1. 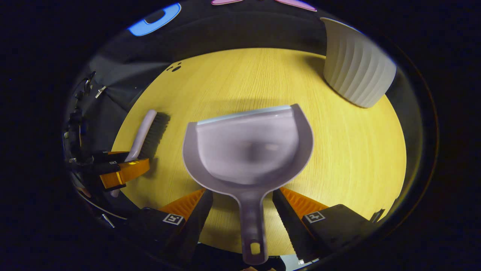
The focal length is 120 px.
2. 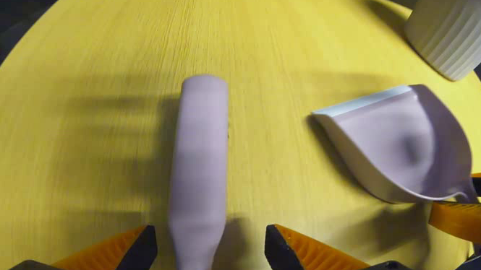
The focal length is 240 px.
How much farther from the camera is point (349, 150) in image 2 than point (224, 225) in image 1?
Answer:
67 millimeters
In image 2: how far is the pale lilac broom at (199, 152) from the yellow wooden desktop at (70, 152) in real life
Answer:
Approx. 146 millimeters
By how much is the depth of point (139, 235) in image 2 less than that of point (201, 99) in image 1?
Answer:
137 millimeters
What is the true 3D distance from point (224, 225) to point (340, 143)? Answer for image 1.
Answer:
Approx. 247 millimeters
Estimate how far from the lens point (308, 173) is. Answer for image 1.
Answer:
Approx. 155 millimeters
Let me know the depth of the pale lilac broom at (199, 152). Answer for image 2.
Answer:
Approx. 135 millimeters
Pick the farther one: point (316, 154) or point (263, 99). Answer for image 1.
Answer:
Point (263, 99)
